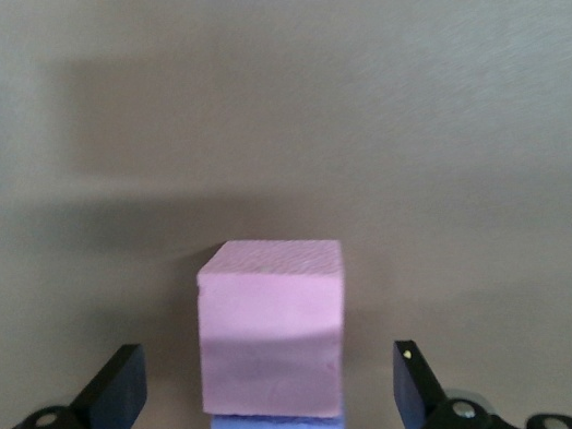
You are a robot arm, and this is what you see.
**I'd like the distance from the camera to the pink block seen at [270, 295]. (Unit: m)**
Roughly 0.159 m

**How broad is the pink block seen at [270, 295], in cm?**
Roughly 5.4 cm

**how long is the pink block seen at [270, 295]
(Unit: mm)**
Roughly 77 mm

